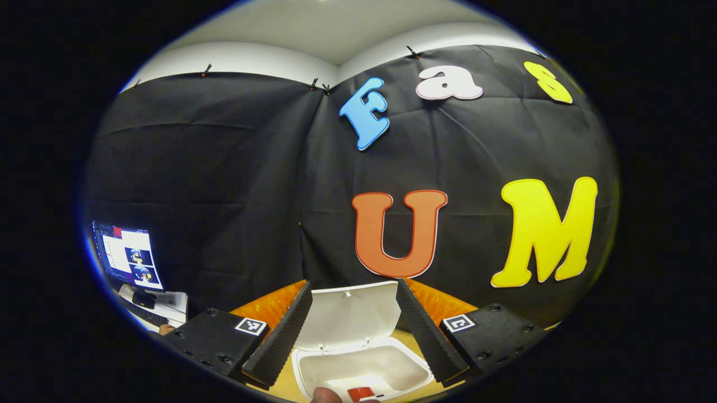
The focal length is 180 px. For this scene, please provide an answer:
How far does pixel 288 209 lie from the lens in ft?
2.323

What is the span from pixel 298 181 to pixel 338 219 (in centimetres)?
27.0

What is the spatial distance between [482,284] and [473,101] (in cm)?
57.1

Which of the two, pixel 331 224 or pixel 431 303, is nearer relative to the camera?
pixel 431 303

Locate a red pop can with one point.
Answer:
(361, 393)

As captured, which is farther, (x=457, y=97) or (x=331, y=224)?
(x=331, y=224)

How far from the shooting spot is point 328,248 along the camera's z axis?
0.656 metres

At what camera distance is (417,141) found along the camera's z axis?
0.480 meters

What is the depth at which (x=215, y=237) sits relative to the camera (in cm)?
54.3

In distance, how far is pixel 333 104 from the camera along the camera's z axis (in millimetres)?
737

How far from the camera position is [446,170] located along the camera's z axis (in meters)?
0.423

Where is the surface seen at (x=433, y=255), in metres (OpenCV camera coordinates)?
(0.201, 0.147, 0.426)

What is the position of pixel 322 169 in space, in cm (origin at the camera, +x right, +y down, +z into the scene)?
(-14.1, -16.7, 69.8)

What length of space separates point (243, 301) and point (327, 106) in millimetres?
1125

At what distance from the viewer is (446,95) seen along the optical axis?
0.403m

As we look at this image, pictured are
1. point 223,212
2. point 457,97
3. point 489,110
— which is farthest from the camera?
point 223,212

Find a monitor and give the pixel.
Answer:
(127, 255)

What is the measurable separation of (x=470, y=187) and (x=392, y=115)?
37.1 centimetres

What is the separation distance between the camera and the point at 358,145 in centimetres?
61.2
